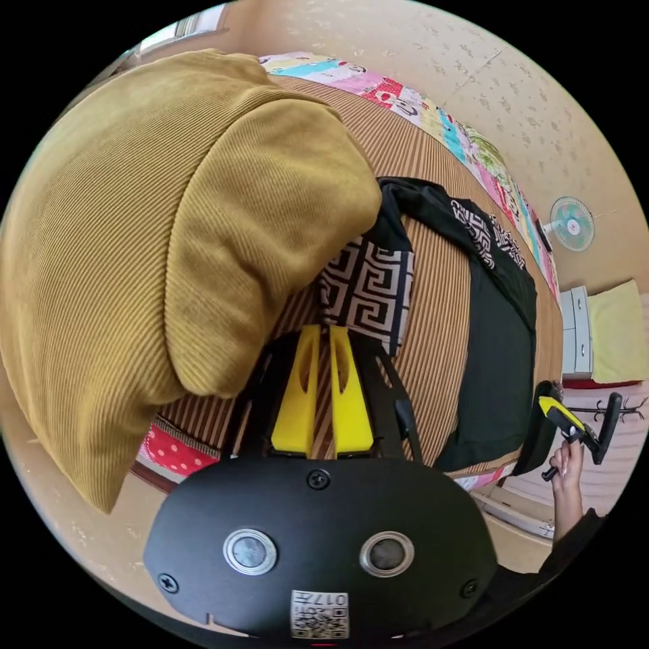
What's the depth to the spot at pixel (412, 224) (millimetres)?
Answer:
The distance between the lens and the spot at pixel (412, 224) is 262 mm.
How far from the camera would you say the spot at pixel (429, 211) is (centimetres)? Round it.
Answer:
The z-distance from the camera to the spot at pixel (429, 211) is 26 cm.
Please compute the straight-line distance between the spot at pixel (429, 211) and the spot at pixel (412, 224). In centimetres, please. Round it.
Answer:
The segment joining the spot at pixel (429, 211) and the spot at pixel (412, 224) has a length of 5 cm.
